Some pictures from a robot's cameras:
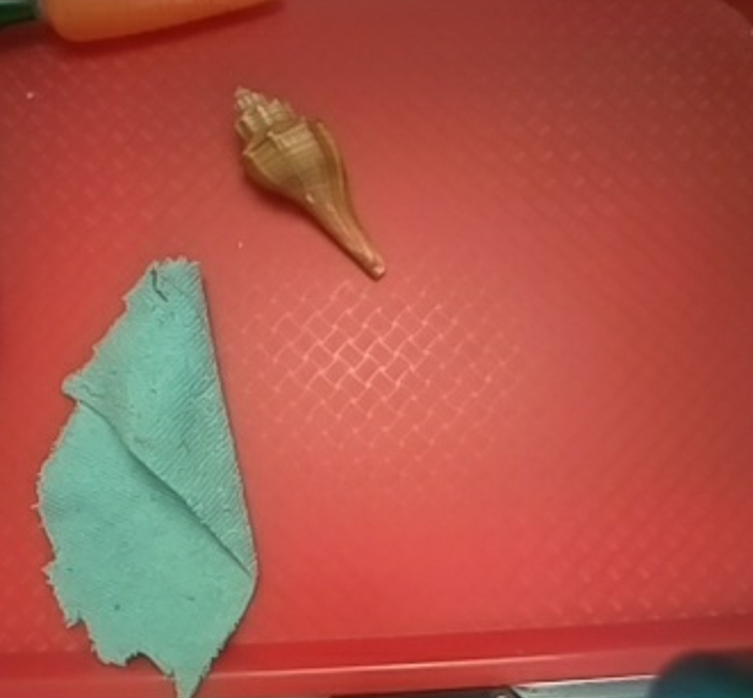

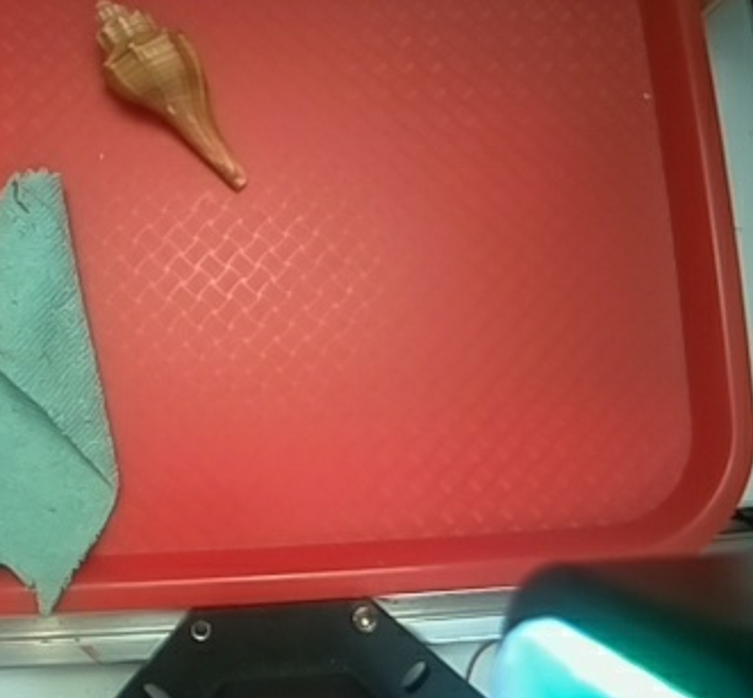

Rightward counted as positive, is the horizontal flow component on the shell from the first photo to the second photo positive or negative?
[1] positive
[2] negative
[2] negative
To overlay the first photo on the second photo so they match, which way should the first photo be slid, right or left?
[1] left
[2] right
[1] left
